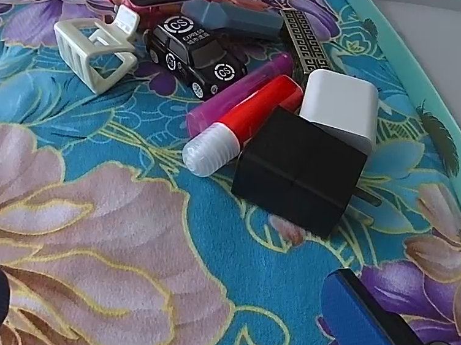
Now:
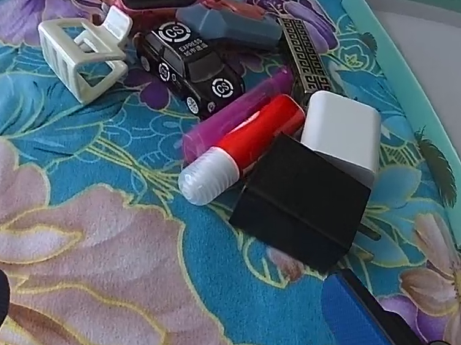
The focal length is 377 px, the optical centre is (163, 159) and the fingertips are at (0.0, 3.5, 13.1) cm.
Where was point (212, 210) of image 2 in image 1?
[215, 182]
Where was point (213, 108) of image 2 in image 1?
[216, 90]
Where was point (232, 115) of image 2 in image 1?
[232, 95]
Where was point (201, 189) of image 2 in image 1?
[204, 161]
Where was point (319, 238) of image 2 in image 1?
[316, 200]
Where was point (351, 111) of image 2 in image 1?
[348, 86]
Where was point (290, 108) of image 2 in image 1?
[289, 87]
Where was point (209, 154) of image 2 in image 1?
[211, 129]
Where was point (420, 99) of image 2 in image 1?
[420, 77]
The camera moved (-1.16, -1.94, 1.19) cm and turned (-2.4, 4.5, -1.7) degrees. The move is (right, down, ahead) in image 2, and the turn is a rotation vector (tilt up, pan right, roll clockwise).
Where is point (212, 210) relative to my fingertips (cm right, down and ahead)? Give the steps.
Same point in image 1: (215, 182)
Lens distortion: small
Without the rotation = (215, 182) rotated by (2.4, -4.5, 1.7) degrees = (185, 167)
Disparity in y = 167 - 210 = -43 px
Pixels from centre = 167 - 159 = 8 px
Depth = (focal length × move down - pixels from centre × move ahead) / disparity = (377 × (-1.94) - 8 × 1.19) / (-43) = (-731.38 - 9.52) / (-43) = -740.9 / (-43) = 17.2 cm
Right of the camera = (x - centre x) × depth / focal length = (212 - 163) × 17.2 / 377 = 2.2 cm
Down from the camera = (y - centre y) × depth / focal length = (210 - 159) × 17.2 / 377 = 2.3 cm
Offset = (right, down, depth) - fingertips = (2.2, 2.3, 17.2) - (0.0, 3.5, 13.1) = (2.2, -1.2, 4.1) cm
Between the fingers? no
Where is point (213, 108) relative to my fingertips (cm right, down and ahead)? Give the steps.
Same point in image 1: (216, 90)
Lens distortion: small
Without the rotation = (216, 90) rotated by (2.4, -4.5, 1.7) degrees = (189, 75)
Disparity in y = 75 - 108 = -33 px
Pixels from centre = 75 - 159 = -84 px
Depth = (focal length × move down - pixels from centre × move ahead) / disparity = (377 × (-1.94) - (-84) × 1.19) / (-33) = (-731.38 - (-99.96)) / (-33) = -631.42 / (-33) = 19.1 cm
Right of the camera = (x - centre x) × depth / focal length = (213 - 163) × 19.1 / 377 = 2.5 cm
Down from the camera = (y - centre y) × depth / focal length = (108 - 159) × 19.1 / 377 = -2.6 cm
Offset = (right, down, depth) - fingertips = (2.5, -2.6, 19.1) - (0.0, 3.5, 13.1) = (2.5, -6.1, 6.0) cm
Between the fingers? no
